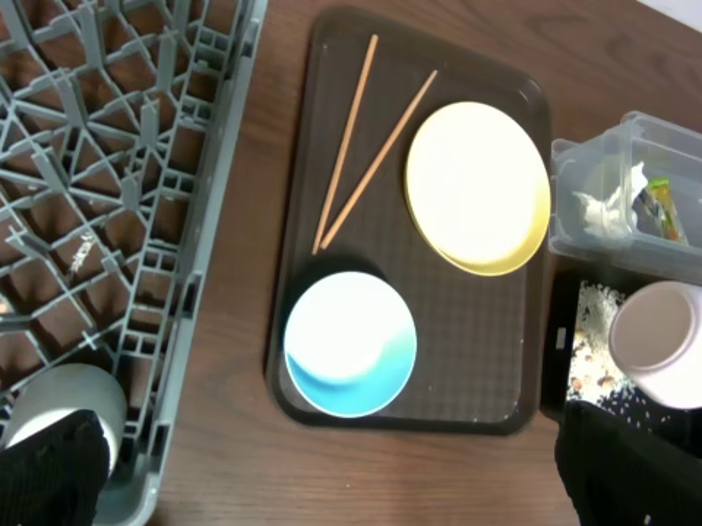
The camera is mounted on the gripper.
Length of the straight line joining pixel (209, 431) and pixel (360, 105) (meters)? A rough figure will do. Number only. 0.34
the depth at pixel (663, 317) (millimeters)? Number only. 444
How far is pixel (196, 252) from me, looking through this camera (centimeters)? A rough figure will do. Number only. 31
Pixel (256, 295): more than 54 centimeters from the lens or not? No.
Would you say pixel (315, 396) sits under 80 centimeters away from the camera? Yes.
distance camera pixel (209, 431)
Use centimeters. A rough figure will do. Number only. 39
